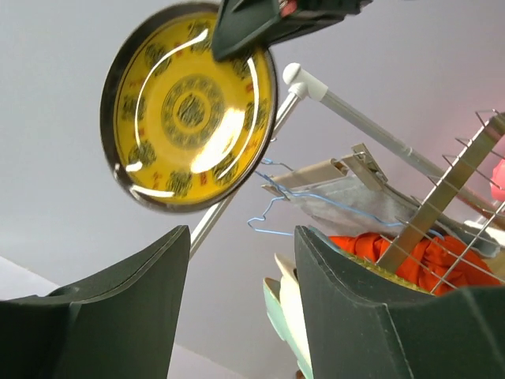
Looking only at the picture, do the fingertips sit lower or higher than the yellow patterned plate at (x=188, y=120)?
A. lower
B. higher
A.
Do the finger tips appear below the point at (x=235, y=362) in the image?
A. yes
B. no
B.
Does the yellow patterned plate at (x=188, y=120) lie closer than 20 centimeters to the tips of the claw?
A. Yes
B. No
A.
